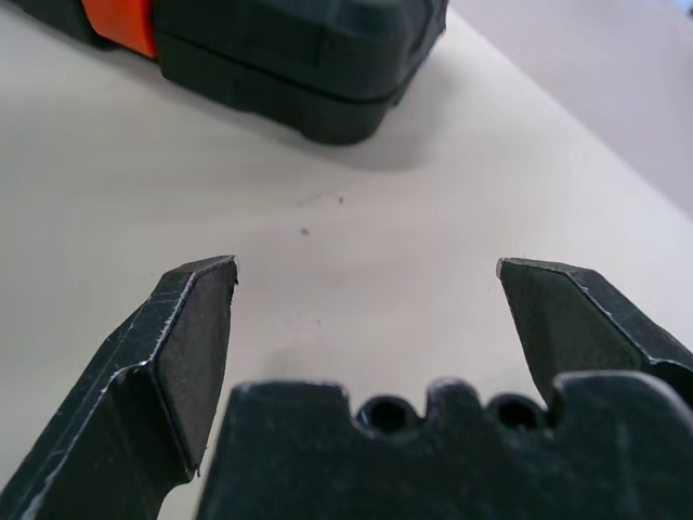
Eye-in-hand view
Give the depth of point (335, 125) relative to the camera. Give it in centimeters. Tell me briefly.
The camera sees point (335, 125) at a depth of 18.4 cm.
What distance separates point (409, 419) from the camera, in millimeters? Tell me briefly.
From the lens, point (409, 419) is about 58 mm away.
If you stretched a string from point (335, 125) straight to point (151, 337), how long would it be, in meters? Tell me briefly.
The direct distance between point (335, 125) and point (151, 337) works out to 0.142 m.
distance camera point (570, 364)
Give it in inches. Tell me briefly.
The camera is separated from point (570, 364) by 3.0 in.
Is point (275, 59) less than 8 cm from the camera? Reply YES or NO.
NO.
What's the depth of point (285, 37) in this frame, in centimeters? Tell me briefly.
The estimated depth of point (285, 37) from the camera is 16.3 cm.
